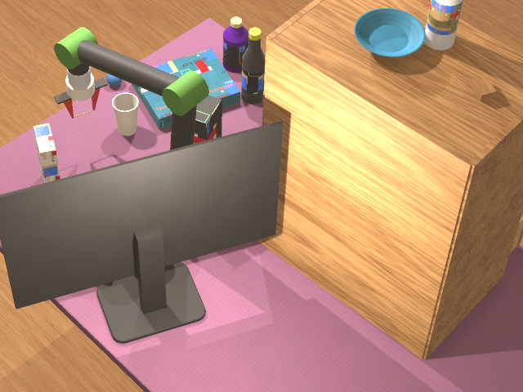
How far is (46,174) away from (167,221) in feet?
1.48

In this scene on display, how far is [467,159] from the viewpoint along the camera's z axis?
7.245ft

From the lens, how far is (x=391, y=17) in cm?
242.8

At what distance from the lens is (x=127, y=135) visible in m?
3.10

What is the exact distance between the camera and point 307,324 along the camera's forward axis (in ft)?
9.04

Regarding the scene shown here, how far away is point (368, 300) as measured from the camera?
271.2 centimetres

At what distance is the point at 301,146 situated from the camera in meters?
2.53

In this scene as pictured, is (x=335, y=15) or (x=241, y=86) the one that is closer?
(x=335, y=15)

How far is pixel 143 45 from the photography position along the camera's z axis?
4.65m

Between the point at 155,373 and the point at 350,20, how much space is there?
87.9 cm

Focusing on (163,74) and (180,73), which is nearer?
(163,74)

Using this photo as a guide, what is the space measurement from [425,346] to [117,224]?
2.395 ft

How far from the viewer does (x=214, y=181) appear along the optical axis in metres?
2.53

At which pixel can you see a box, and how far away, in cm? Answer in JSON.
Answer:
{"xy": [46, 153], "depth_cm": 282.3}

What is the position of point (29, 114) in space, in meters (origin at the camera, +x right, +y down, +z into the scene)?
(-0.844, -0.295, 4.402)

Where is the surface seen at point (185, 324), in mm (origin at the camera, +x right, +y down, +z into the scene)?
(-171, 291, 2740)

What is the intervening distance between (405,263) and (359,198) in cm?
16.9

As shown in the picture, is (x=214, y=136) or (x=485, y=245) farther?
(x=214, y=136)

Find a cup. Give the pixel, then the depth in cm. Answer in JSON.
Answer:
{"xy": [126, 113], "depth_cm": 302.6}
